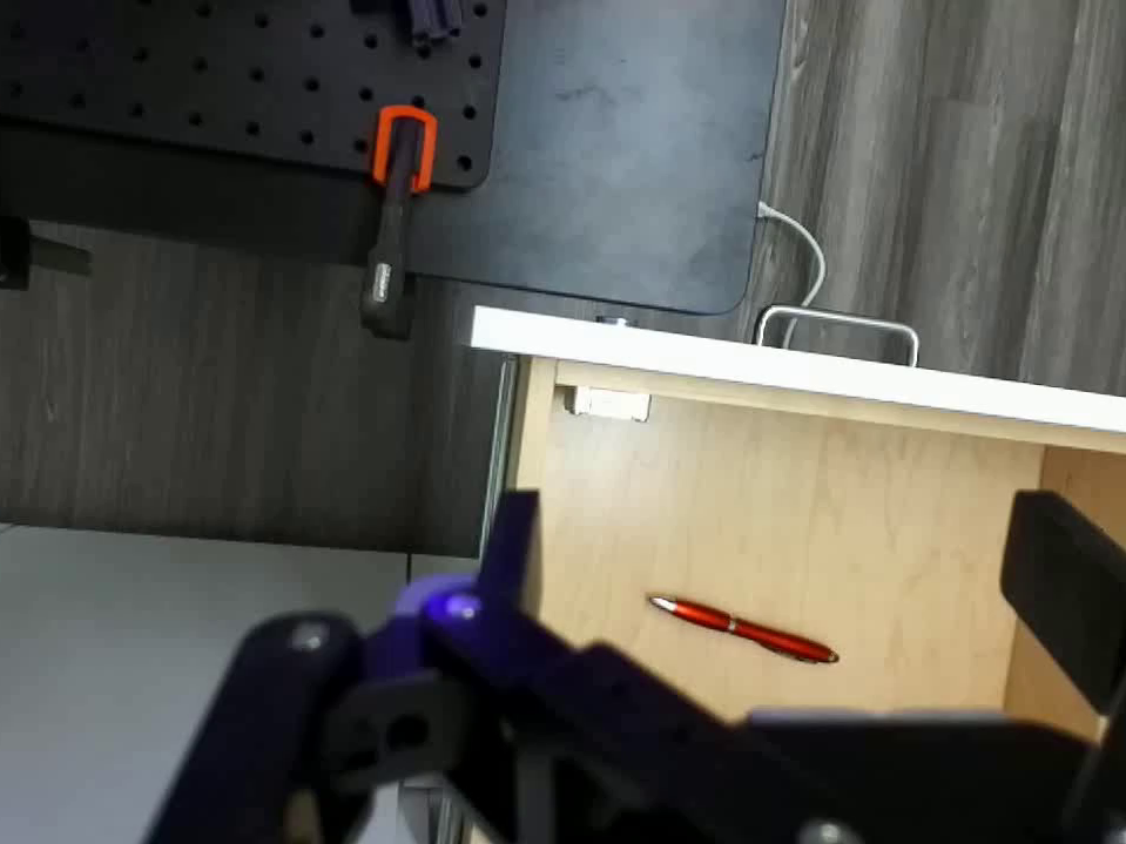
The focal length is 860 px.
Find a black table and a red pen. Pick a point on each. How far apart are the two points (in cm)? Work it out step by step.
Black table: pixel (625, 152), depth ≈ 46.5 cm
Red pen: pixel (743, 629), depth ≈ 52.8 cm
Offset across the image ≈ 28.3 cm
Depth offset = 52.8 - 46.5 = 6.3 cm
Straight-line distance = sqrt(offset across the image^2 + depth offset^2) = sqrt(28.3^2 + 6.3^2) = 29.0 cm
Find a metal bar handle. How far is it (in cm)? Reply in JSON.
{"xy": [836, 317], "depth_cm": 126.1}
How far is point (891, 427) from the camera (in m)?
0.543
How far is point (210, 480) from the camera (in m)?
1.116
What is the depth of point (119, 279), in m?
1.074
